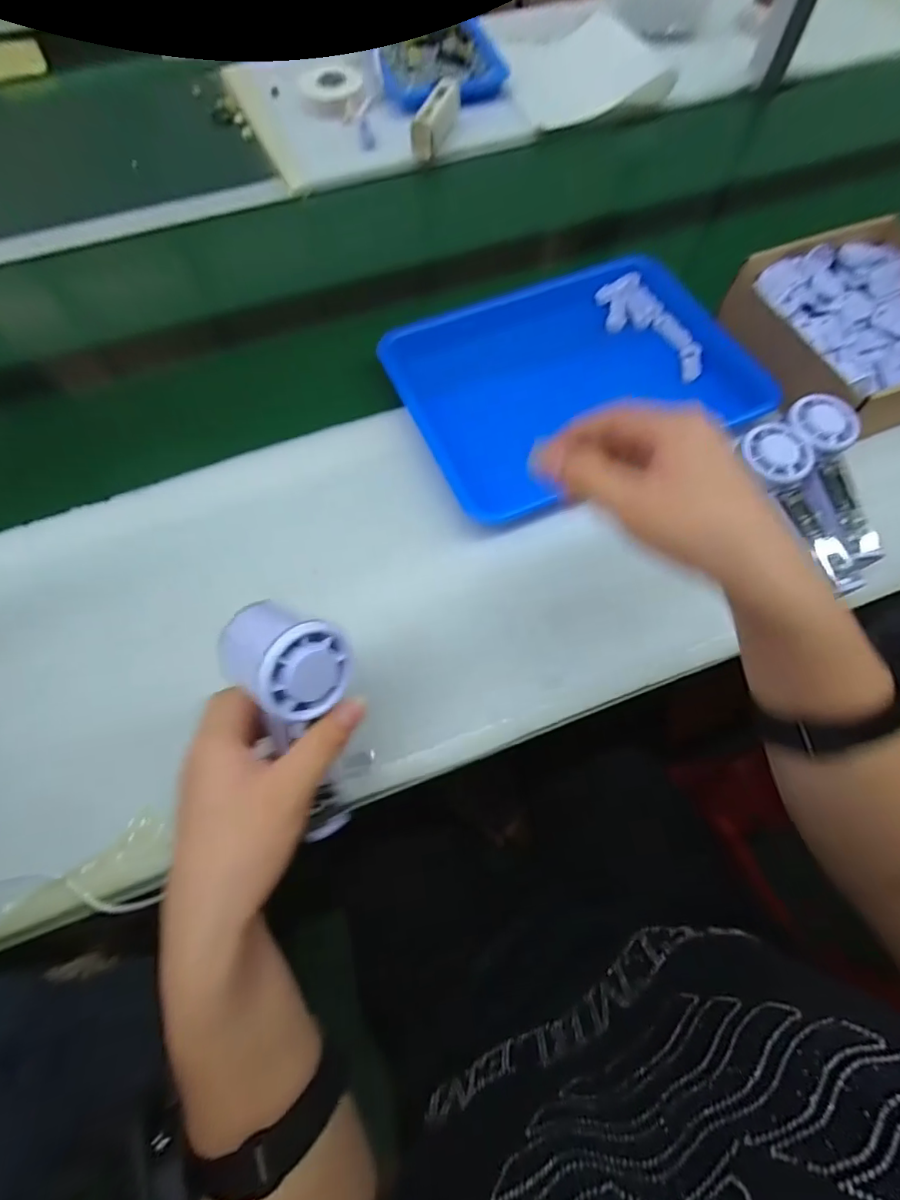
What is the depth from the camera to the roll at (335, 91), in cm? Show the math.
Opposite edges: (299, 91), (364, 91)
True size parallel to the image plane ≈ 9.1 cm
Size in the image = 364 − 299 = 65 px
Focal length ≈ 510 px
Distance from the camera = focal length × true size ÷ size in the image = 510 × 9.1 ÷ 65 = 71.4 cm
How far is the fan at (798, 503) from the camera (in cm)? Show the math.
Opposite edges: (753, 426), (862, 583)
True size parallel to the image plane ≈ 16.0 cm
Size in the image = √((862 − 753)² + (583 − 426)²) = 191 px
Distance from the camera = focal length × true size ÷ size in the image = 510 × 16.0 ÷ 191 = 42.7 cm
